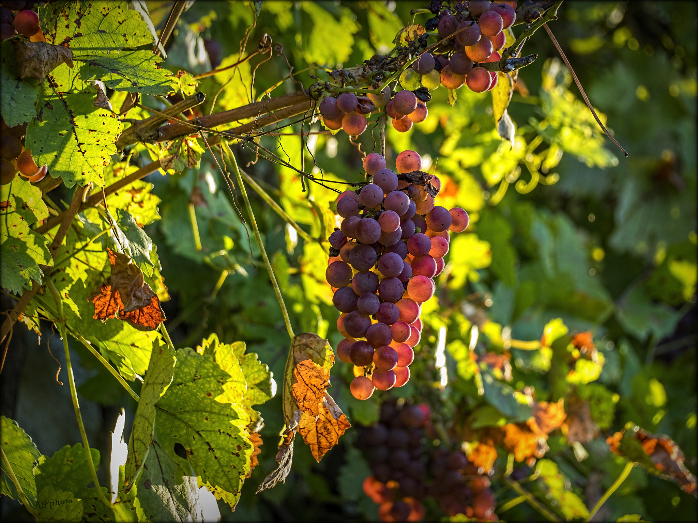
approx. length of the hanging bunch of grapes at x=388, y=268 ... 15.5cm
